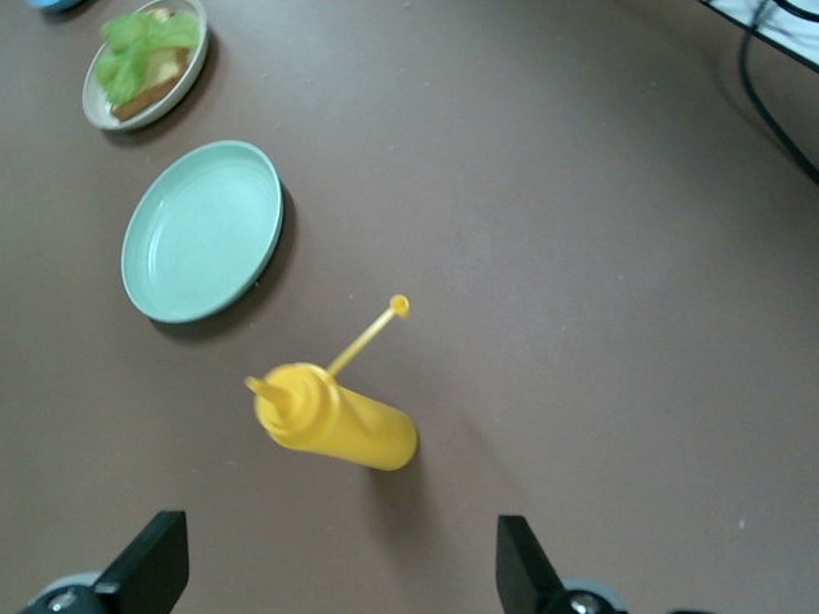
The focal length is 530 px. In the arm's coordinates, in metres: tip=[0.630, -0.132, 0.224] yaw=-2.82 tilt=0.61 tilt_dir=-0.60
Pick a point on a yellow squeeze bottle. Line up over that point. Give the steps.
Yellow squeeze bottle: pixel (306, 412)
Going straight down, the gripper lands at: (494, 526)
Gap right in the picture ≈ -0.062 m
Gap up in the picture ≈ 0.057 m
Picture right, in the arm's axes = (cos(yaw), sin(yaw)) = (cos(-2.82), sin(-2.82)) = (-0.949, -0.316)
Picture up, in the arm's axes = (-sin(yaw), cos(yaw)) = (0.316, -0.949)
Move = gap right × picture right + gap up × picture up = -0.062 × (-0.949, -0.316) + 0.057 × (0.316, -0.949) = (0.077, -0.035) m
Target = tip + move = (0.630, -0.132) + (0.077, -0.035) = (0.707, -0.167) m
Length of the move = √(0.077² + (-0.035)²) = 0.085 m
Lined up already (within 0.02 m)? 0.085 ≥ 0.02, so no
